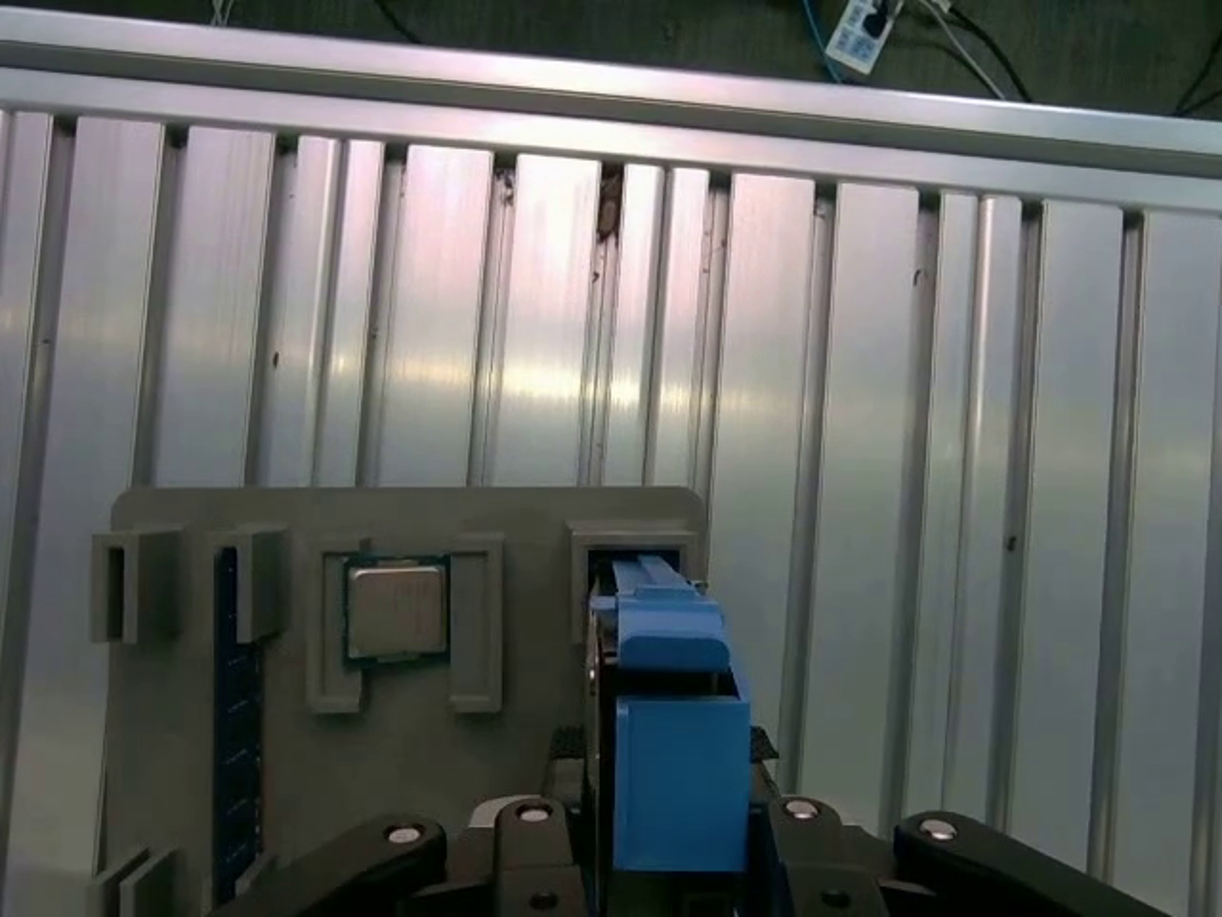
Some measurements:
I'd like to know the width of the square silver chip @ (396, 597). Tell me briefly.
Probably around 3.2cm.
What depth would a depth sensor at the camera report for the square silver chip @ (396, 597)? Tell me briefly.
Looks like 25.3cm.
